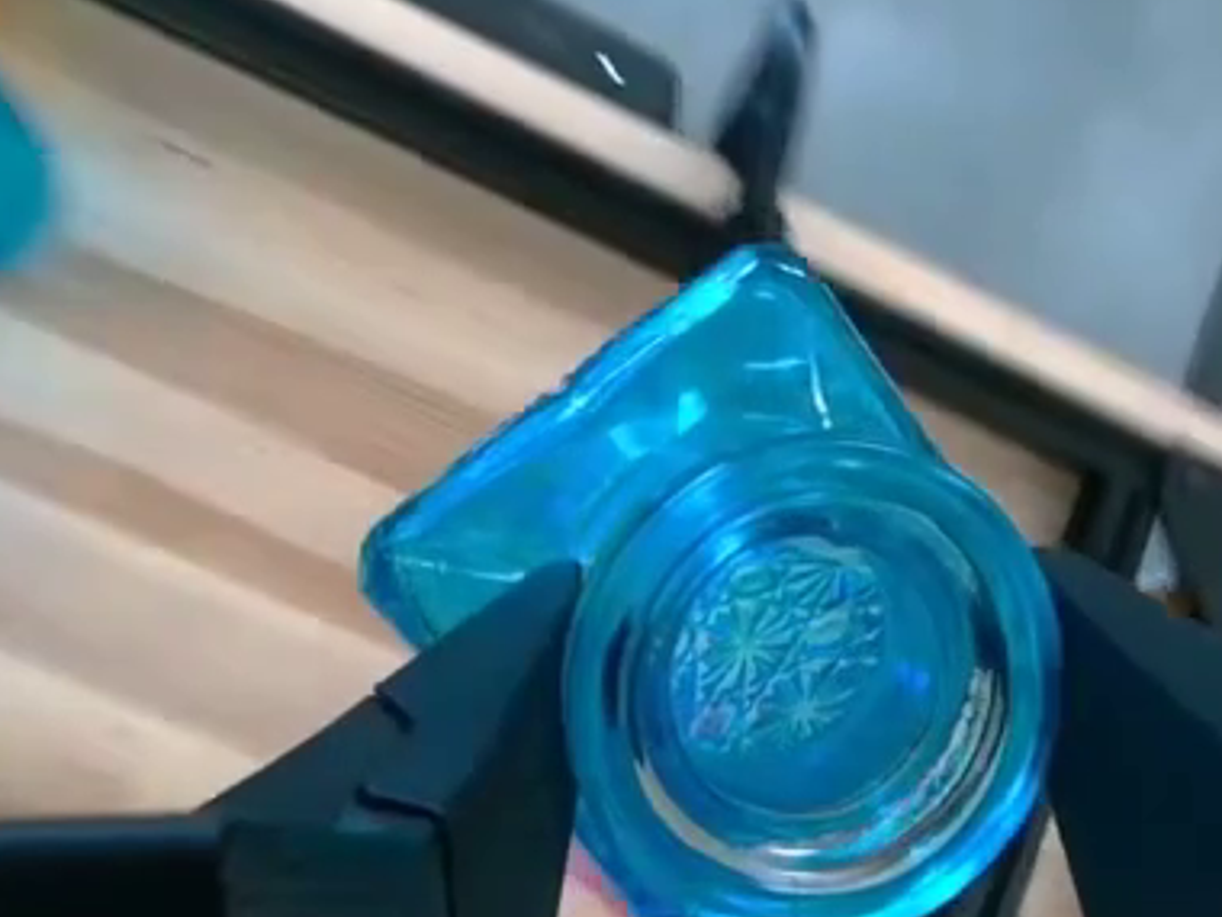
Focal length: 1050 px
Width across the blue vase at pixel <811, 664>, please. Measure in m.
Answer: About 0.042m across.
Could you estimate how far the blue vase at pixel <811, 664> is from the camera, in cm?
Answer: 9.4cm or so.
